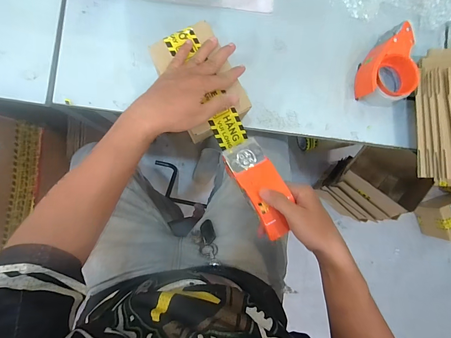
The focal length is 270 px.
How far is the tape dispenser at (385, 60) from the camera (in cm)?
52.5
